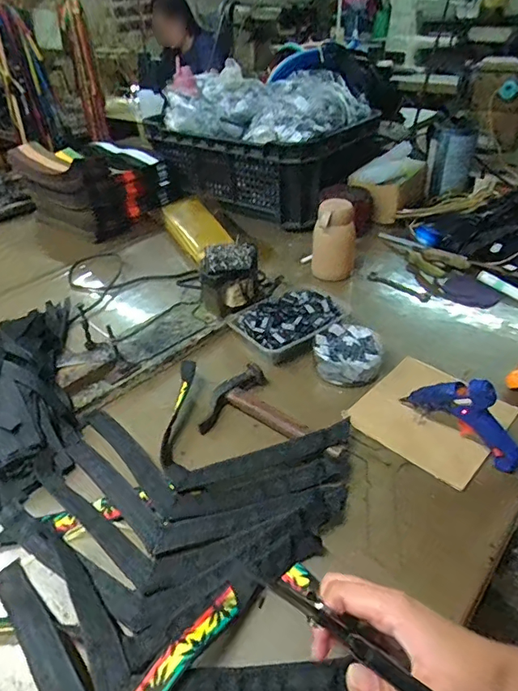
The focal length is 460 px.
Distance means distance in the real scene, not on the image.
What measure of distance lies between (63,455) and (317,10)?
1816 millimetres

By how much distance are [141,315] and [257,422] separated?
0.387m

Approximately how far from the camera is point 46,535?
474 millimetres

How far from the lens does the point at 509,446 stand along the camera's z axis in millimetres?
497

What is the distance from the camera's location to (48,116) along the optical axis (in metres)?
2.006

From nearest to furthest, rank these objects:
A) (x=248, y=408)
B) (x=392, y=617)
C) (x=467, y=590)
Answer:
1. (x=392, y=617)
2. (x=467, y=590)
3. (x=248, y=408)

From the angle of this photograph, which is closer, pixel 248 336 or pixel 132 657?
pixel 132 657

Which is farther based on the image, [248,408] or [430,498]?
[248,408]

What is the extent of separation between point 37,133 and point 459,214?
1.871m

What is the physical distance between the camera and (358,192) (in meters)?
1.030

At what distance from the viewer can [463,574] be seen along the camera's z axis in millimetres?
431

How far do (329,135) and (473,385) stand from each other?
28.40 inches

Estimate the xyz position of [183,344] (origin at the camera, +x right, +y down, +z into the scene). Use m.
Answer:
(-0.115, -0.002, 0.706)

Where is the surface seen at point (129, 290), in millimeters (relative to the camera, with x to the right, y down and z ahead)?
(-242, -103, 864)

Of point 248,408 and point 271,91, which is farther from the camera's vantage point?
point 271,91

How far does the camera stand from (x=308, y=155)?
95.7 centimetres

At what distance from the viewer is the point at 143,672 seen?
0.348 meters

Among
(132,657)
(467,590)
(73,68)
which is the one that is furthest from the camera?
(73,68)

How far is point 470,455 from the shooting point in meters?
0.537

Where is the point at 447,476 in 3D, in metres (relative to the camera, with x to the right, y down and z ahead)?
(0.210, 0.146, 0.516)

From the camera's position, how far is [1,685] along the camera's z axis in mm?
376

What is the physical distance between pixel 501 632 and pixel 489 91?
133.7cm

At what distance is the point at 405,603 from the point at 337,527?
0.567 ft
